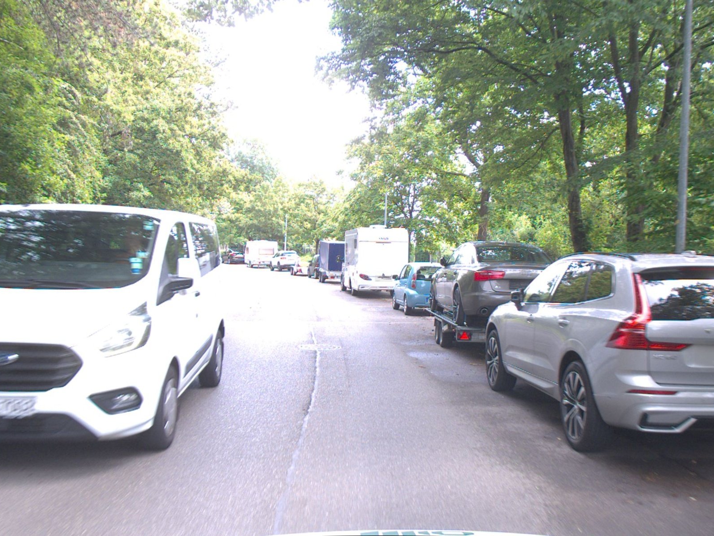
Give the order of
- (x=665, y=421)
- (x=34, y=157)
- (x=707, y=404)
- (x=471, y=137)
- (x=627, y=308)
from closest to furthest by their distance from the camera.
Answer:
(x=707, y=404) < (x=665, y=421) < (x=627, y=308) < (x=34, y=157) < (x=471, y=137)

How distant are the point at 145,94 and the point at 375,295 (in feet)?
41.0

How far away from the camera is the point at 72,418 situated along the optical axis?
5540mm

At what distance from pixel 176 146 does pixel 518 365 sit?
56.9 feet

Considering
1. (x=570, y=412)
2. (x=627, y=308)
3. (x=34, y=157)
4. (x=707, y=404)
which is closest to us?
(x=707, y=404)

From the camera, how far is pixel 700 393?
5.25 m

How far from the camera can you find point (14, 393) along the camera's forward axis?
5.55 m

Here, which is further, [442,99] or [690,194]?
[442,99]

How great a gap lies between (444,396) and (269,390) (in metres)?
2.09

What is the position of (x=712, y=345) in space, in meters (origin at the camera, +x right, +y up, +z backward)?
(2.63, -0.54, -5.24)

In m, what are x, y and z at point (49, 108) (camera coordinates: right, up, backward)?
(-6.87, 3.38, -16.29)

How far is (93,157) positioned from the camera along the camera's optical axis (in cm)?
2056

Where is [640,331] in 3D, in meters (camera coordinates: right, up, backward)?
(2.19, -0.47, -5.51)

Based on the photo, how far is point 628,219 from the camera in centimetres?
1049

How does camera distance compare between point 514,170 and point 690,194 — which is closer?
point 690,194

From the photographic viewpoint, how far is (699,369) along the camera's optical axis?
5286 mm

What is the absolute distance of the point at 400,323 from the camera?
18532mm

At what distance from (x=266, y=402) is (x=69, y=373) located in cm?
273

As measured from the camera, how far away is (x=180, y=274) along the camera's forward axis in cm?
646

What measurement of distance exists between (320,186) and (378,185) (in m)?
27.2

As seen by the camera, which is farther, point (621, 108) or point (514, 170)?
point (514, 170)

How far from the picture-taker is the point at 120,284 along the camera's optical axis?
608 centimetres

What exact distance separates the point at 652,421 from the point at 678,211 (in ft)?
17.9
